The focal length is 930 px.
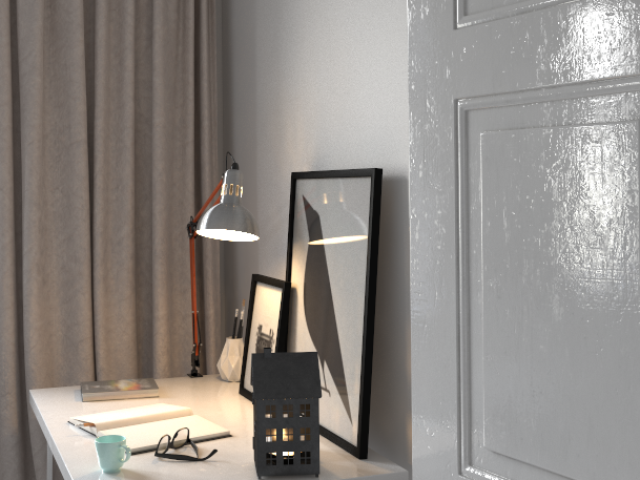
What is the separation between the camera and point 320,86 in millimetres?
2368

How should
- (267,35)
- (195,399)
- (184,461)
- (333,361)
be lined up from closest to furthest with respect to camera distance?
1. (184,461)
2. (333,361)
3. (195,399)
4. (267,35)

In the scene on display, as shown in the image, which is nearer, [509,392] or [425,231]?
[509,392]

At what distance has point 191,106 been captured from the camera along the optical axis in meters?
2.98

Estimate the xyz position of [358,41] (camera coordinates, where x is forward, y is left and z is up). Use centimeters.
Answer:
(215, -9, 46)

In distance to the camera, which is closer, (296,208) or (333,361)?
(333,361)

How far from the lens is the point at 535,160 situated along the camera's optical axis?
1359mm

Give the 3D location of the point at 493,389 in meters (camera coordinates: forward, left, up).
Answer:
(1.46, -0.27, -0.23)

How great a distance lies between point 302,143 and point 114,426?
2.87 ft

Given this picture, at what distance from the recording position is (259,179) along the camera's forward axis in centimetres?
283

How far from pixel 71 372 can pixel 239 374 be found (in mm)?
533

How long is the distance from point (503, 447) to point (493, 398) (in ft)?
0.24

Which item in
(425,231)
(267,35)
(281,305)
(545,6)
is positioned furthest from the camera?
(267,35)

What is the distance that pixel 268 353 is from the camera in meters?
1.90

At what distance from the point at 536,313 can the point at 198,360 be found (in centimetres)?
164

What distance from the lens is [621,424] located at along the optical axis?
1253 millimetres

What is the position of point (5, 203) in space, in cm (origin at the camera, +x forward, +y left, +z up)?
(276, 94, 11)

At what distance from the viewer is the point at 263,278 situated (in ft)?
8.30

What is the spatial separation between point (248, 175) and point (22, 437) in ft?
3.46

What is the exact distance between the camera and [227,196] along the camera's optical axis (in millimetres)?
2407

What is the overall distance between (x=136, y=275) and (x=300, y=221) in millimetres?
824

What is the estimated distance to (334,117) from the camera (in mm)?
2289

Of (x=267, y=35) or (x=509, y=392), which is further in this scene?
(x=267, y=35)
